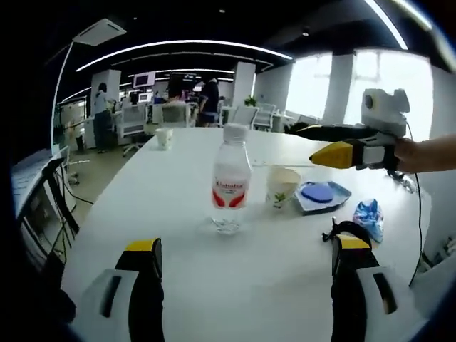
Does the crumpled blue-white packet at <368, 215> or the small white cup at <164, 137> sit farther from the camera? The small white cup, by depth.
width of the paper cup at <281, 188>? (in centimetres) I'd say 5.6 centimetres.
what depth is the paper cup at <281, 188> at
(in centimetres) 28.4 centimetres or so.
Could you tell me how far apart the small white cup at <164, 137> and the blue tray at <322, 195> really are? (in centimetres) About 58.9 centimetres, straight-line.
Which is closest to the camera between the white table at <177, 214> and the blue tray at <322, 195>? The white table sits closer.
